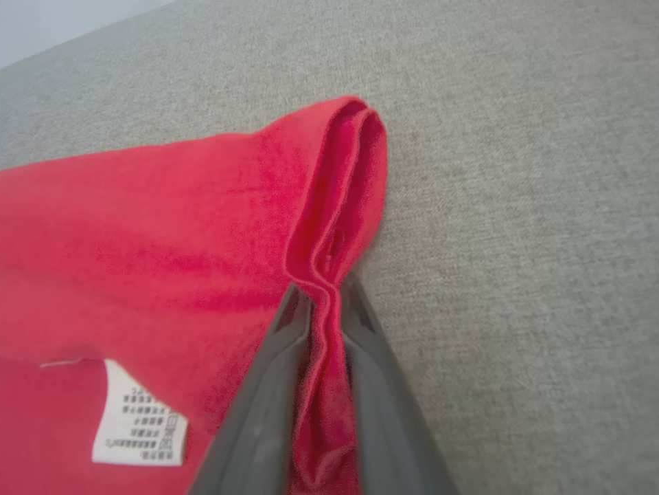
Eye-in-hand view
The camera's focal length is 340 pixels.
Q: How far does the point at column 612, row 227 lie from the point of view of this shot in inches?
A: 3.7 inches
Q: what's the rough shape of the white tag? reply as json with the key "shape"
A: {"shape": "rectangular"}
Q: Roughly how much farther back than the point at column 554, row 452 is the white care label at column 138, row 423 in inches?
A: 0.9 inches
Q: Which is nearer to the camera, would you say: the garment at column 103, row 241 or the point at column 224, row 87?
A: The garment at column 103, row 241
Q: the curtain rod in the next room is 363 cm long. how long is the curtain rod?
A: 363 cm
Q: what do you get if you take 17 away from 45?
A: taking 17 away from 45 leaves 28.
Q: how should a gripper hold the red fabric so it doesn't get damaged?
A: gently, without yanking it
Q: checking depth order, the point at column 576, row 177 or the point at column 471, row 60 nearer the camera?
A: The point at column 576, row 177
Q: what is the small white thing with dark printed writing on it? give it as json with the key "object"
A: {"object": "label"}
